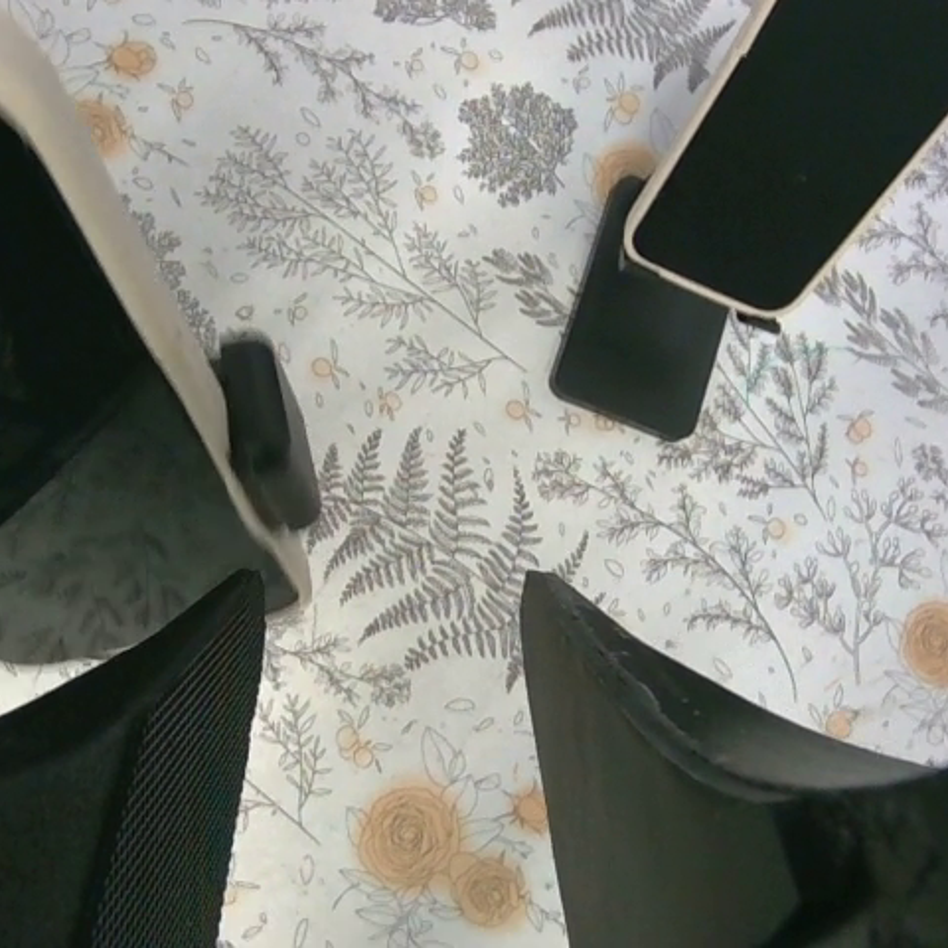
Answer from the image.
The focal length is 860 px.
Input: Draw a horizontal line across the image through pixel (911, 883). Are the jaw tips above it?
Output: Yes.
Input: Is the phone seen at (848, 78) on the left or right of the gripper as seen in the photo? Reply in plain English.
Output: That's right.
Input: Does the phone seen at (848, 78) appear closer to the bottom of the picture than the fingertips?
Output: No.
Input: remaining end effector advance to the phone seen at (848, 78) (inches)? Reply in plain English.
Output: I'd say 7.7 in.
